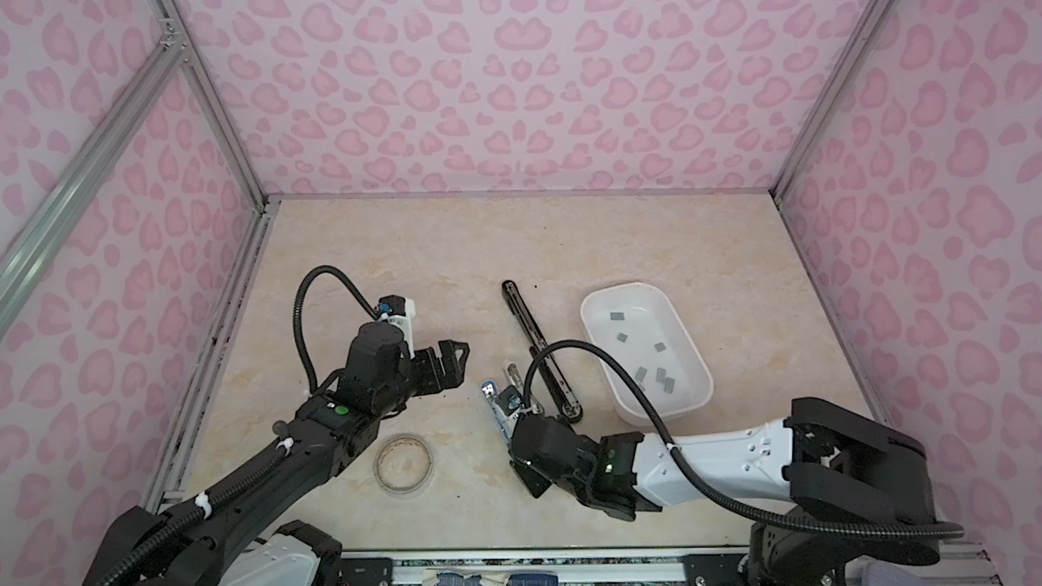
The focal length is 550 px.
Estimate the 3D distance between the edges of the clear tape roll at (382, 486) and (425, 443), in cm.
8.9
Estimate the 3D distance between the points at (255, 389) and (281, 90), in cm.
56.2
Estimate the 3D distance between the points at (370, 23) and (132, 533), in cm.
82.0
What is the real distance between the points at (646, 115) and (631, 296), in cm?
38.3
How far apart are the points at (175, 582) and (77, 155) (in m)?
0.600
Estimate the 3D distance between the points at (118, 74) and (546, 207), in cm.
80.8
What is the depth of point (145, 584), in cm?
46.3
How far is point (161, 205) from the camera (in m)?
0.945
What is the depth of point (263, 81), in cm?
104.4
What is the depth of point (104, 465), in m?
0.799
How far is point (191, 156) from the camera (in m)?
1.028
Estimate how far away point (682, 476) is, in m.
0.544
